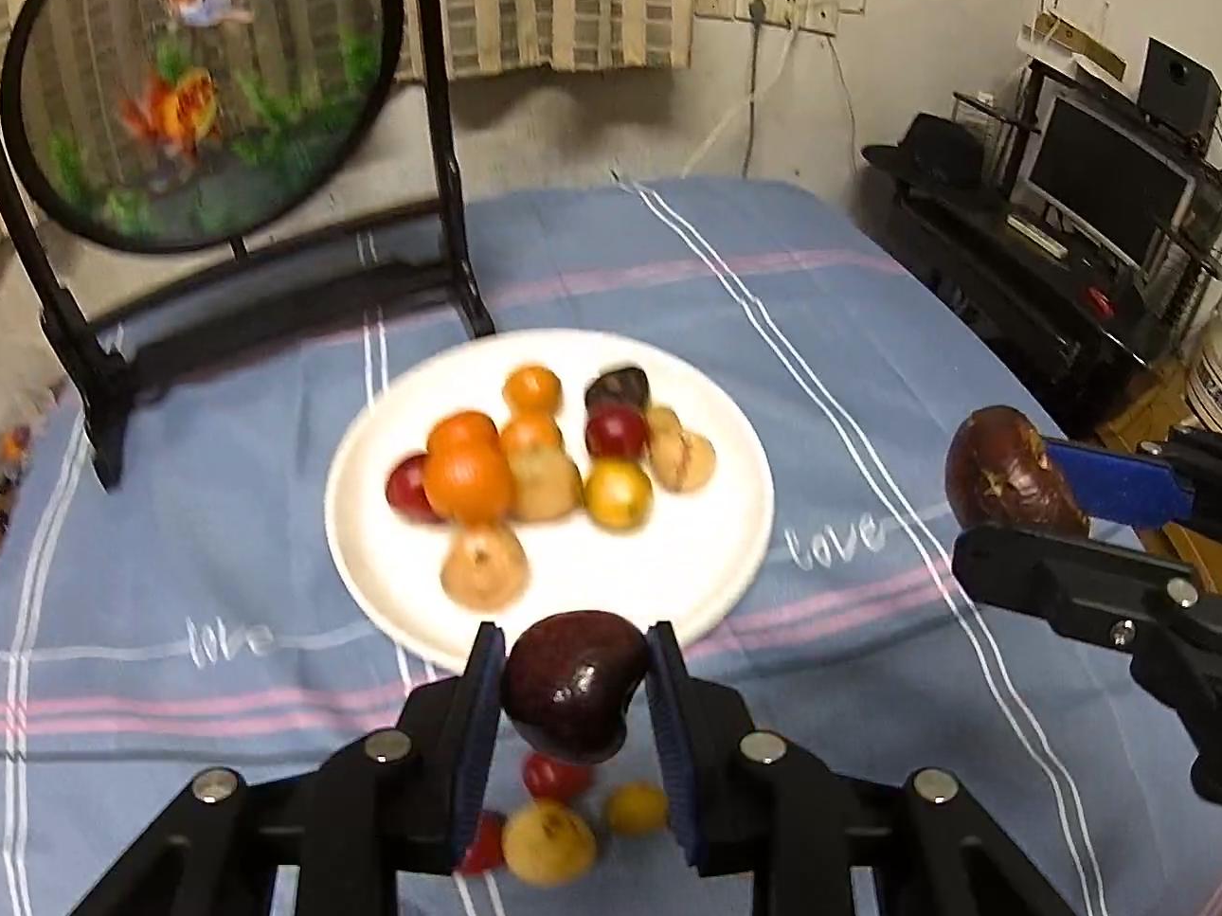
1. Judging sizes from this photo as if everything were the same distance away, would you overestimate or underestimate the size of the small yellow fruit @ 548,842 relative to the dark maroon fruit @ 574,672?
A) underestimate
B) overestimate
A)
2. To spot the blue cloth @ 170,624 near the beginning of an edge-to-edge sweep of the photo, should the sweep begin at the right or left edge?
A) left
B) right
A)
